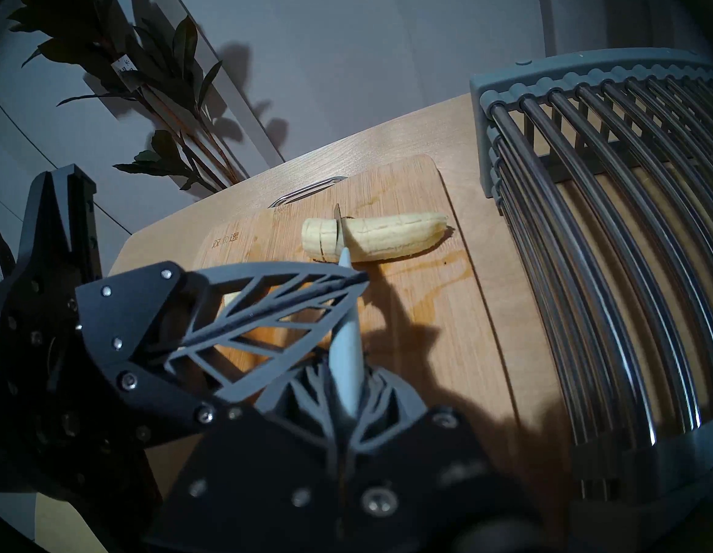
Between the peeled banana at (392, 235) and the spot at pixel (575, 250), the one more in the foreground is the spot at pixel (575, 250).
Depth-wise, of the metal rack at (628, 265) and the cutting board at (427, 317), the nearer is the metal rack.
The straight-line distance between the spot at pixel (575, 250) and the knife at (347, 342) is 8 cm.
In the real scene, the spot at pixel (521, 346) and the spot at pixel (354, 74) are separated by 145 cm, point to point.
